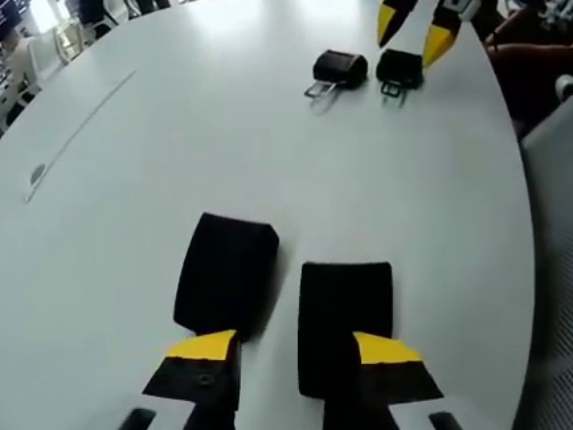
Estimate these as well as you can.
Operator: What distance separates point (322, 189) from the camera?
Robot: Point (322, 189) sits about 216 mm away.
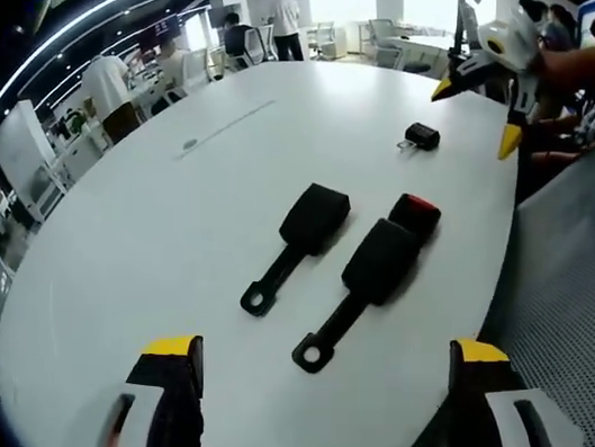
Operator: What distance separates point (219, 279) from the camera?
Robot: Point (219, 279) sits about 251 mm away.
